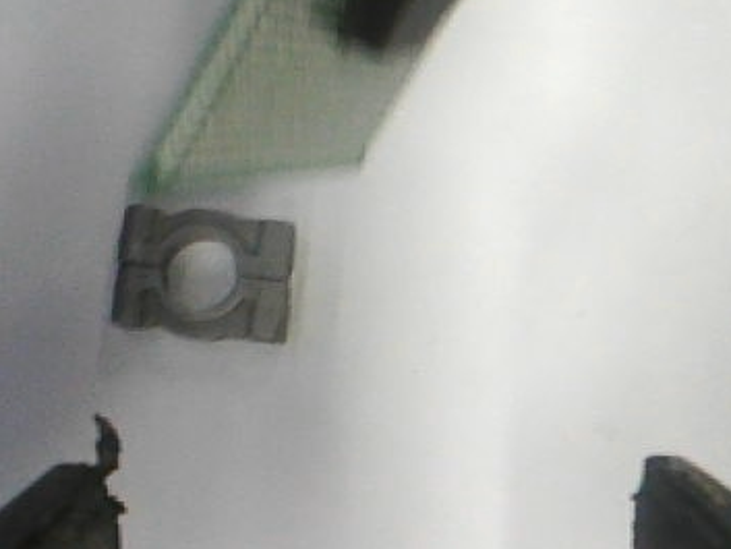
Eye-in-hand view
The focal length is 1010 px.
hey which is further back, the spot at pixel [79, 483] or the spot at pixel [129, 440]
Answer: the spot at pixel [129, 440]
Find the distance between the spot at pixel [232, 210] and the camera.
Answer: 0.323 meters
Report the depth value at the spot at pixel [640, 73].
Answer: 0.331 meters
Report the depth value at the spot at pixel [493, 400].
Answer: 0.308 meters
